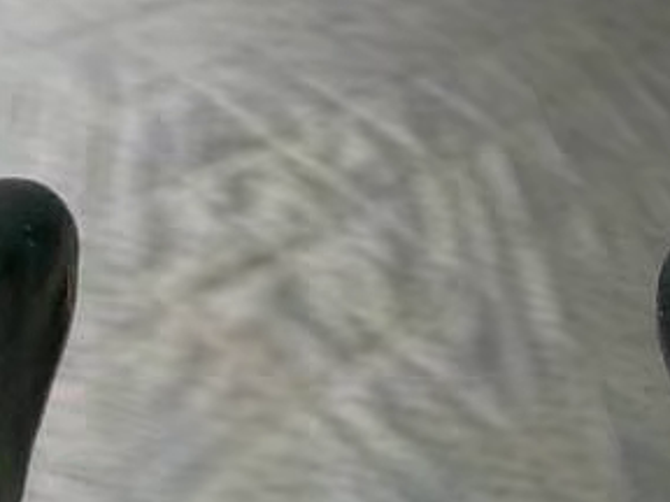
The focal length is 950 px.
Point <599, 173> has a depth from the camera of 818 millimetres.
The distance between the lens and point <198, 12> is 843 millimetres.
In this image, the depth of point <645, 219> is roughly 786 millimetres.
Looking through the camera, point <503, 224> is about 727 millimetres away.
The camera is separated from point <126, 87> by 730 millimetres.
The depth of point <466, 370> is 603 millimetres.
